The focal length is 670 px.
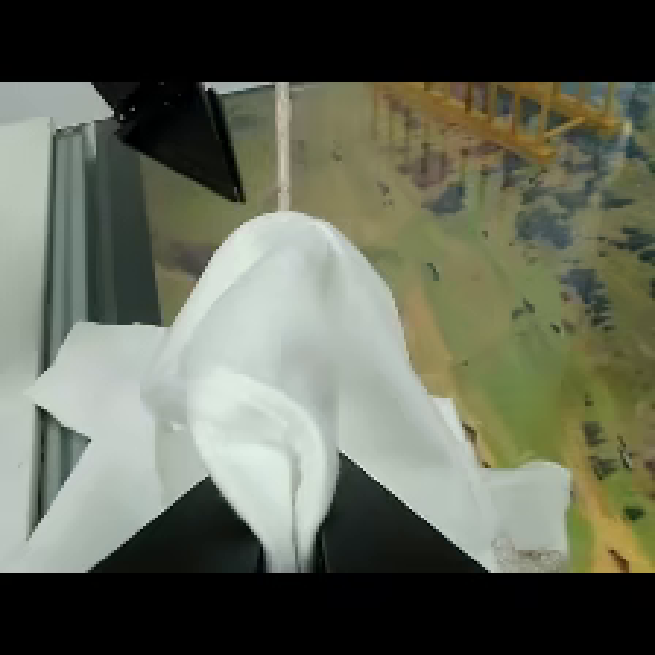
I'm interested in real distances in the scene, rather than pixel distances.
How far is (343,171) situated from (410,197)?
0.10 m

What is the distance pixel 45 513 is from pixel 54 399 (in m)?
0.11

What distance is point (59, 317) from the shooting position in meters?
0.65

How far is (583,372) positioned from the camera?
0.53 m

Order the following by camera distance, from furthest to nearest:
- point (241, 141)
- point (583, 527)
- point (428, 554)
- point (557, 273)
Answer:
1. point (241, 141)
2. point (557, 273)
3. point (583, 527)
4. point (428, 554)

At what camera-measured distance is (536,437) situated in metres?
0.49

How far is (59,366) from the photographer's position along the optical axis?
589mm

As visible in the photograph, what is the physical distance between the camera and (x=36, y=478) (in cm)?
51.5

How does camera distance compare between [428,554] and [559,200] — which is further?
[559,200]

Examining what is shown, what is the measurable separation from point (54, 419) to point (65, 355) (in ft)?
0.23

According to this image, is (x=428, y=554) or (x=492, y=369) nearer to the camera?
(x=428, y=554)

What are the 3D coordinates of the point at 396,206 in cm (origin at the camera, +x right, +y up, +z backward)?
(11.9, 16.6, -71.3)

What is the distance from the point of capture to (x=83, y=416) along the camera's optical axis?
21.41 inches

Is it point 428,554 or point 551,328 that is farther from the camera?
point 551,328

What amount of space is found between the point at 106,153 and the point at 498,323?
57.4cm

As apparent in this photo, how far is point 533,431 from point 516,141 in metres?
0.44

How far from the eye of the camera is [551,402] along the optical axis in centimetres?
51.0

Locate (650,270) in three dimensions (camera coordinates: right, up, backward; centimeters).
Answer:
(32.6, 8.1, -59.8)

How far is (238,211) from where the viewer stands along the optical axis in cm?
74.8

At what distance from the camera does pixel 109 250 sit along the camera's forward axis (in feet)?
2.36

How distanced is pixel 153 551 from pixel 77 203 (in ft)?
2.39

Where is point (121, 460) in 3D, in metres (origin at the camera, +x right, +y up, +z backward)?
(-0.124, -0.075, -0.510)

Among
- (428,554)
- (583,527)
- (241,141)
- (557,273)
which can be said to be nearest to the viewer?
(428,554)
